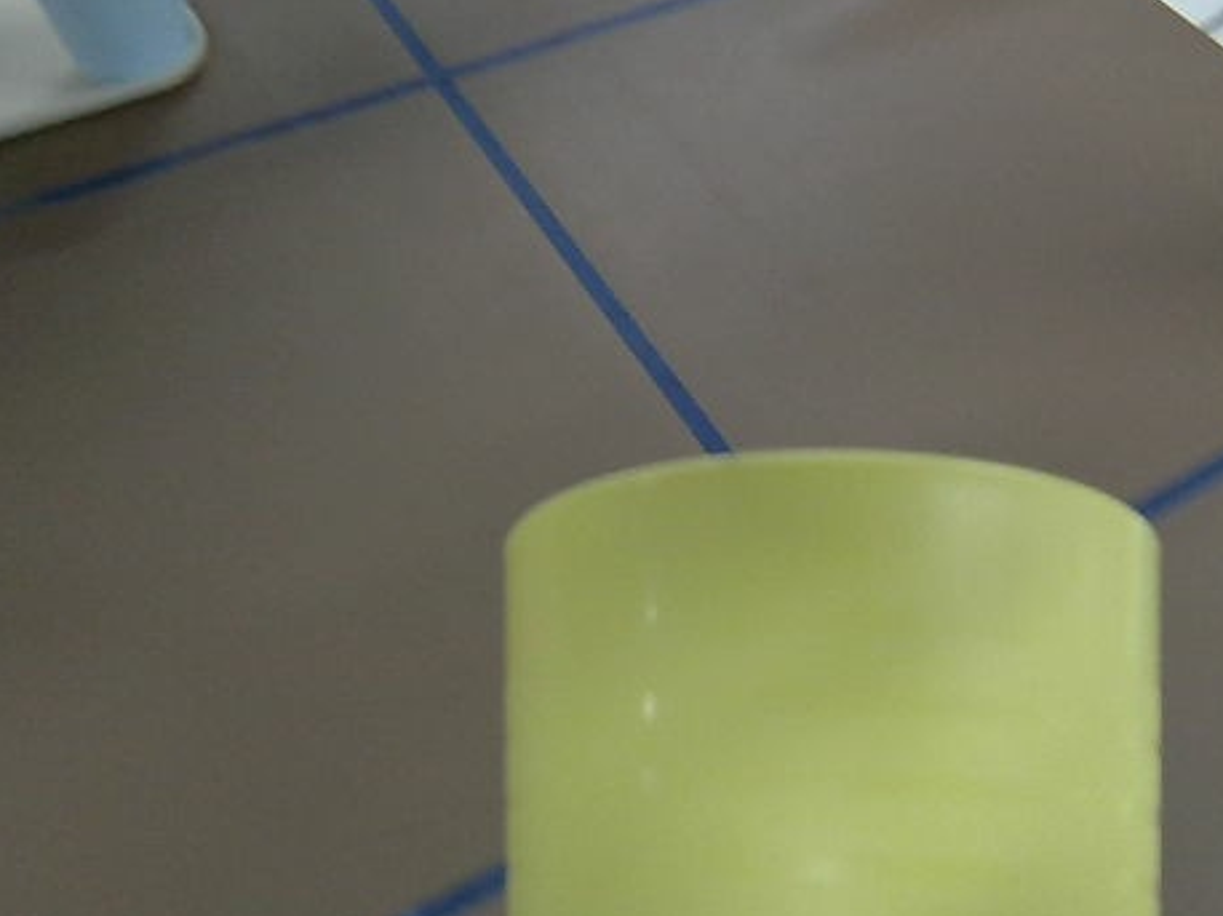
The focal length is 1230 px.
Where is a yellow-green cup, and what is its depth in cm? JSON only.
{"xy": [834, 695], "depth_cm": 13.3}
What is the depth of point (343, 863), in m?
0.41
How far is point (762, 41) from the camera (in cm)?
68.2
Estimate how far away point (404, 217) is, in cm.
58.8
